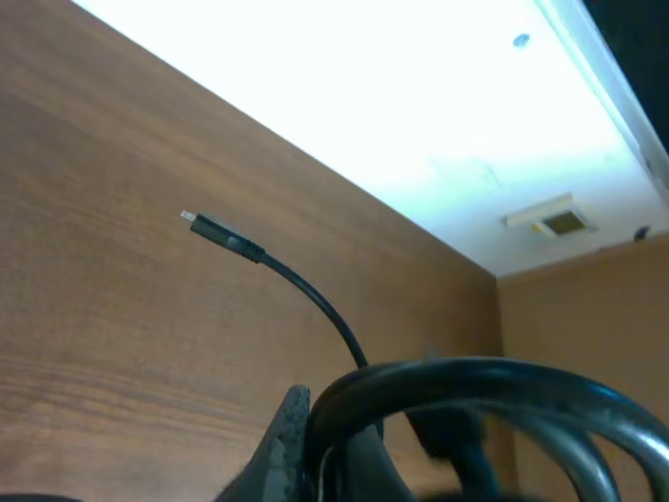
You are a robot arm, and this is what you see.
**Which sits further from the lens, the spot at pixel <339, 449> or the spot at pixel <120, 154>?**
the spot at pixel <120, 154>

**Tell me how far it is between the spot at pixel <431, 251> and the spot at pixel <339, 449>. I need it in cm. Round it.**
85 centimetres

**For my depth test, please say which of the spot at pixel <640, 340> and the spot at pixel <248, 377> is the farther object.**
the spot at pixel <640, 340>

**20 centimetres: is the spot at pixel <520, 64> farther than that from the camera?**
yes

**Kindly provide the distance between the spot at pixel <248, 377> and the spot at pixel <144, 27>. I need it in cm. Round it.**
43 centimetres

